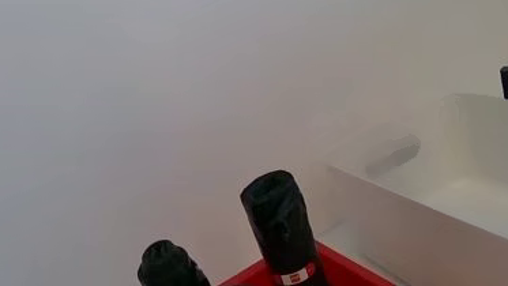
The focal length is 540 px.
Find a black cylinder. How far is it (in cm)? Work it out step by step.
Pixel: (273, 199)
Opposite edges: (273, 272), (317, 255)
Span in the image = √((317 − 273)² + (272 − 255)²) = 47 px
True span ≈ 3.8 cm
Depth = focal length × true span ÷ span in the image = 540 × 3.8 ÷ 47 = 43.7 cm
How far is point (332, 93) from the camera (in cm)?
61.3
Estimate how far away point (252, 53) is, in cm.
55.5
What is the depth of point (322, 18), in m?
0.587
